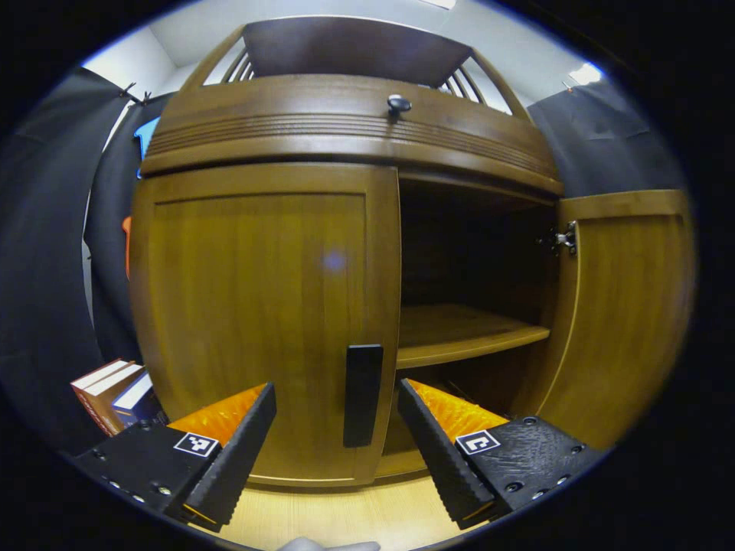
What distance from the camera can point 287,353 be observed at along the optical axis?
0.678ft

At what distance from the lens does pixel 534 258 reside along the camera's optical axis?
34.0cm

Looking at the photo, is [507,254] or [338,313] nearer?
[338,313]

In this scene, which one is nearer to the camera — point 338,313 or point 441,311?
point 338,313

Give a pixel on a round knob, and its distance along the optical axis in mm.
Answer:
(399, 103), 198 mm

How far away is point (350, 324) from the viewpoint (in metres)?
0.22

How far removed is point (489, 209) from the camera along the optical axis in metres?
0.38

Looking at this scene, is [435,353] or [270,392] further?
[435,353]

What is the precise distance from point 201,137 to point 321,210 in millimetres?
163

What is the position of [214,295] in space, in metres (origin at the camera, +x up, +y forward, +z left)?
(-0.020, 0.186, 0.135)

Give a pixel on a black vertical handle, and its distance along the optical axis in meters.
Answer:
[362, 394], 0.200 meters

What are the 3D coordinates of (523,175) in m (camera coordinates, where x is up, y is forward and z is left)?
(0.149, 0.251, -0.211)

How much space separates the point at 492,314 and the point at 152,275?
1.680 ft

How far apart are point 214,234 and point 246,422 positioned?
0.570 feet

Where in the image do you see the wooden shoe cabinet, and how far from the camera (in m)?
[344, 130], 0.206 m

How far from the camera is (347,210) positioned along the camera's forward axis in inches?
8.36

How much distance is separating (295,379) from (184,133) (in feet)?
1.05

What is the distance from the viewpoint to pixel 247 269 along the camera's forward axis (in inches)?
7.60

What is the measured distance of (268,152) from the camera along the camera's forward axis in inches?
7.44

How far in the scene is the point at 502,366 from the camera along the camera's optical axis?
40.5 cm
